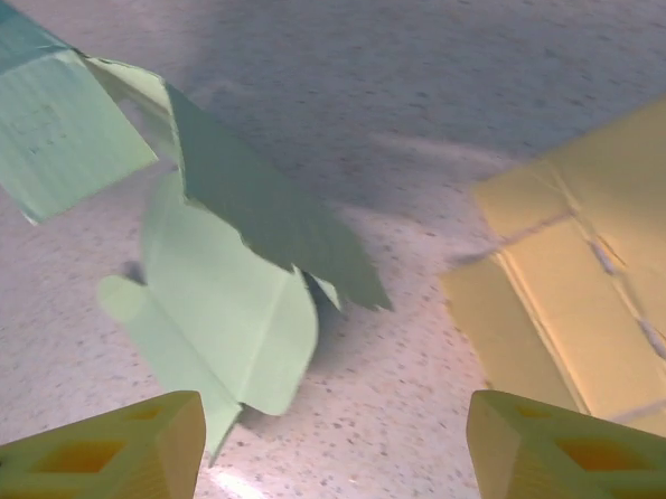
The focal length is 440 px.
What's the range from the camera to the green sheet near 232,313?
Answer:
0.311 m
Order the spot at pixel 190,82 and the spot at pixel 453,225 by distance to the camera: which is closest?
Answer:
The spot at pixel 453,225
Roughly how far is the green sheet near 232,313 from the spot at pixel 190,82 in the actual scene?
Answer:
0.209 m
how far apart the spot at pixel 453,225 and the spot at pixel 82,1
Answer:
0.477 m
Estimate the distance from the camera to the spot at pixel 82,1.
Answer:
0.470 m
